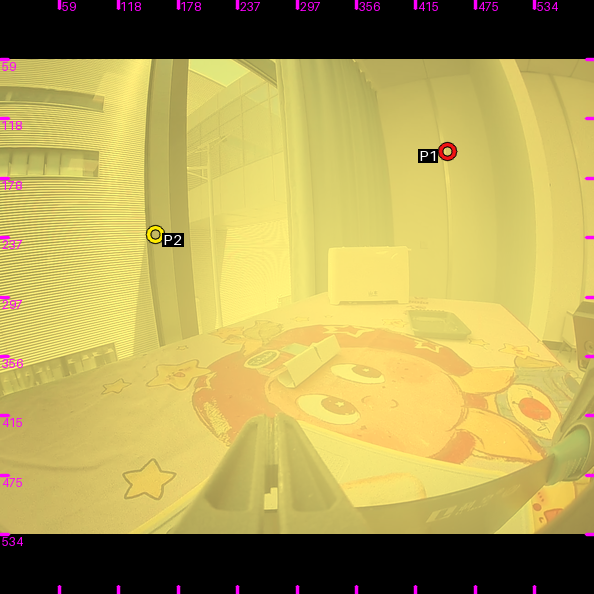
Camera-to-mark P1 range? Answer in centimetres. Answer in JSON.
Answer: {"result_cm": 218.3}
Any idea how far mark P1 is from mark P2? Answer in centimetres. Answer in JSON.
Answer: {"result_cm": 295.7}
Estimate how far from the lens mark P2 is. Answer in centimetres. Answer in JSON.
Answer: {"result_cm": 66.8}
